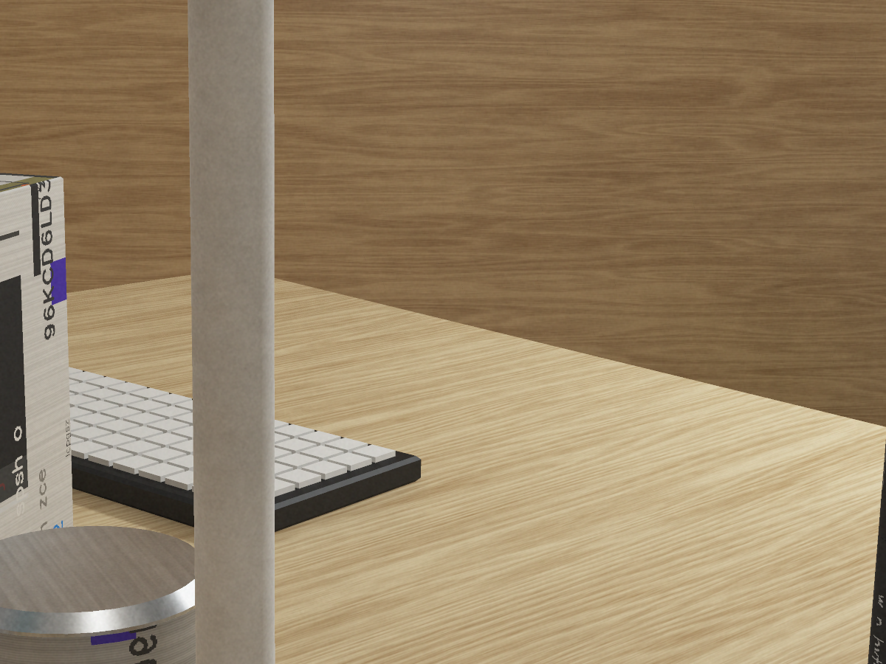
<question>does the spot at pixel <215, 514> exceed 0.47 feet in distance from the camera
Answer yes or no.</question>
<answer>Yes.</answer>
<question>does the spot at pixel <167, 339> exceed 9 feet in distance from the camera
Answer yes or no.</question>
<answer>No.</answer>
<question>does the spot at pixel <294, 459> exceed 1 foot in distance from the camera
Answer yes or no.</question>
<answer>Yes.</answer>
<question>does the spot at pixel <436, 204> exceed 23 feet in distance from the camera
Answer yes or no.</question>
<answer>No.</answer>
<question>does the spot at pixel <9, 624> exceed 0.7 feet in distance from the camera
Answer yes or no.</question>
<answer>Yes.</answer>
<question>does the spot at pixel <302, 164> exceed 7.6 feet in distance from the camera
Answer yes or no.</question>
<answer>Yes.</answer>
